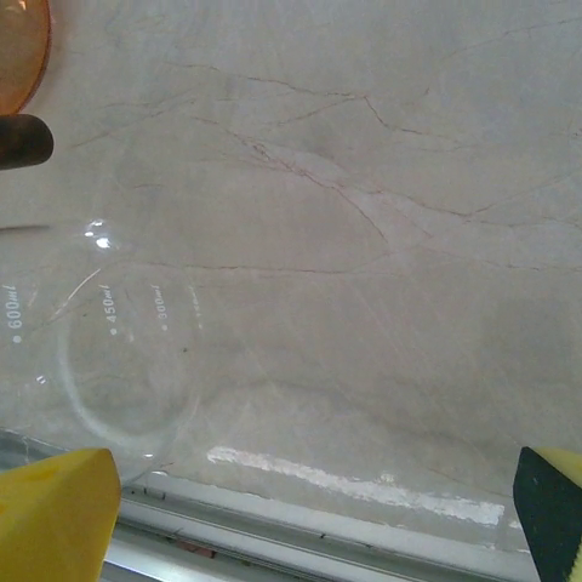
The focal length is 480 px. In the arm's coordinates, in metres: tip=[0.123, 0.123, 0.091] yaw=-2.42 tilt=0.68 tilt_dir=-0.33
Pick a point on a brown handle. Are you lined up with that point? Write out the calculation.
Brown handle: pixel (1, 142)
Going straight down, the gripper lands at: (405, 414)
Gap right in the picture ~ -0.148 m
Gap up in the picture ~ 0.107 m
Picture right, in the arm's axes = (cos(yaw), sin(yaw)) = (cos(-2.42), sin(-2.42)) = (-0.751, -0.661)
Picture up, in the arm's axes = (-sin(yaw), cos(yaw)) = (0.661, -0.751)
Move = gap right * picture right + gap up * picture up = -0.148 * (-0.751, -0.661) + 0.107 * (0.661, -0.751) = (0.182, 0.017) m
Target = tip + move = (0.123, 0.123) + (0.182, 0.017) = (0.305, 0.140) m
Distance to move = sqrt(0.182**2 + 0.017**2) = 0.183 m
Lined up (within 0.02 m)? 0.183 >= 0.02, so no
